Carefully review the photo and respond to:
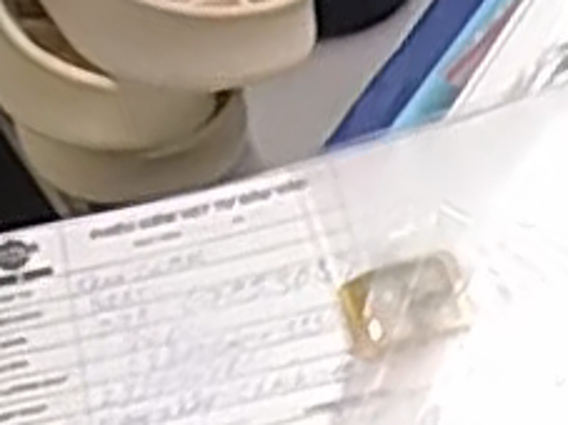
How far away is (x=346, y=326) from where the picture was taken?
0.376 meters

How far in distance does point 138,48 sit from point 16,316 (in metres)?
0.080

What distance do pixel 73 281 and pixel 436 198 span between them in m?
0.100

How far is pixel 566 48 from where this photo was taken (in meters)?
0.412

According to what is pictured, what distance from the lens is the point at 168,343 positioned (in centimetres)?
38.1

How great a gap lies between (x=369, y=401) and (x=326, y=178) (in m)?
0.069

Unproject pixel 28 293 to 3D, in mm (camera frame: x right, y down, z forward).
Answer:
(-70, 22, 394)

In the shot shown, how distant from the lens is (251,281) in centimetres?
38.9

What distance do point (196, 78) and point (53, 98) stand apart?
0.131 ft

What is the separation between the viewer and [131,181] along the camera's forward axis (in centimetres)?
42.4

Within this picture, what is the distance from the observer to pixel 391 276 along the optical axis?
37.5 cm

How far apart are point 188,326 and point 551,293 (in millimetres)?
94

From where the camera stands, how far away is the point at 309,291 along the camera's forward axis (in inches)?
15.11

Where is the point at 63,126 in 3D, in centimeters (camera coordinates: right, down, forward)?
(-6.1, -2.4, 40.4)

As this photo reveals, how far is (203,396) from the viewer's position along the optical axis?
372 mm

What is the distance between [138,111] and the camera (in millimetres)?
403

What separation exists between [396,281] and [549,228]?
0.041 meters

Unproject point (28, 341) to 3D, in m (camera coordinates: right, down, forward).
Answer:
(-0.068, 0.034, 0.385)
